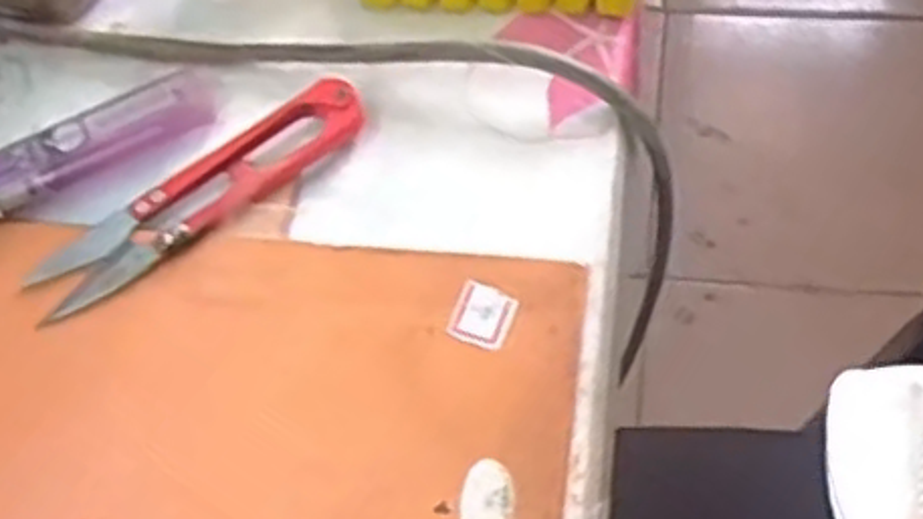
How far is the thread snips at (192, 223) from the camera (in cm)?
30.7
